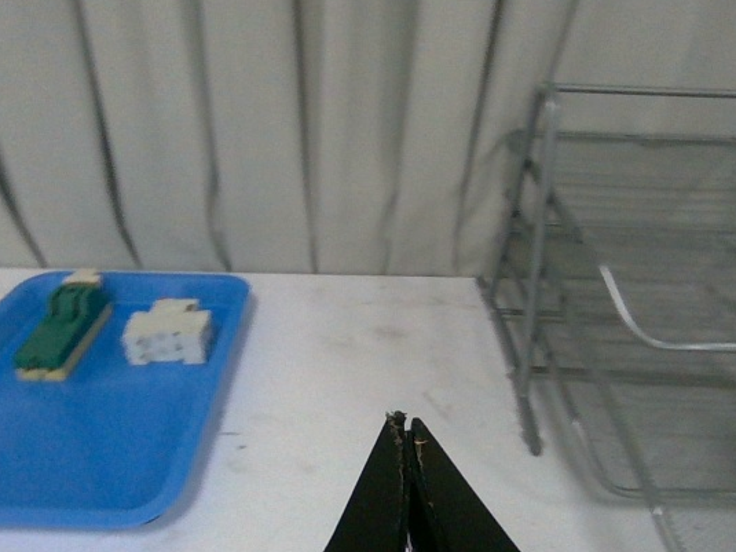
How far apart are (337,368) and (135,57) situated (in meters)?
0.37

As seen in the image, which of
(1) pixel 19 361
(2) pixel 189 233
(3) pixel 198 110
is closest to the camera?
(1) pixel 19 361

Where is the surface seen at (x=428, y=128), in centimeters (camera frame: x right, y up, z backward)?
(6.3, 15.4, -58.7)

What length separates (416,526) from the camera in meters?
0.08

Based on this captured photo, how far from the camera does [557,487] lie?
1.407ft

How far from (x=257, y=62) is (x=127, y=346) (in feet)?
1.01

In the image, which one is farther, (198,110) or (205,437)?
(198,110)

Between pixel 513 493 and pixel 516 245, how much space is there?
31.1 cm

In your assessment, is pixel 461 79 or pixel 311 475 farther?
pixel 461 79

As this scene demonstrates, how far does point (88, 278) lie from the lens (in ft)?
2.03

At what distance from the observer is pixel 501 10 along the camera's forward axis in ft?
1.75

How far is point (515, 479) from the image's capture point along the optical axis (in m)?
0.43

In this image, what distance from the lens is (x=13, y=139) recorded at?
586 millimetres

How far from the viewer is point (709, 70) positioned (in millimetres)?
569

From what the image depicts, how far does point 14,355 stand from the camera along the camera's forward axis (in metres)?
0.51

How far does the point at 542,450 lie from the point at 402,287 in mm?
287

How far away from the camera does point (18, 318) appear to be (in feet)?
1.93

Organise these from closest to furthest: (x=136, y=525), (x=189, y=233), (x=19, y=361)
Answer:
(x=136, y=525) < (x=19, y=361) < (x=189, y=233)

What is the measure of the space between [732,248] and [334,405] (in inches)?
18.49

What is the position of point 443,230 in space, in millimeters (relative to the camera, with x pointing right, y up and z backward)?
(90, 53, -663)

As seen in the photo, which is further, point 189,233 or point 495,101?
point 189,233

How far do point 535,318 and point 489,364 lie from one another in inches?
3.58

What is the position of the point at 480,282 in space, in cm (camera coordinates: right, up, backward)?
(14.3, -0.9, -70.7)
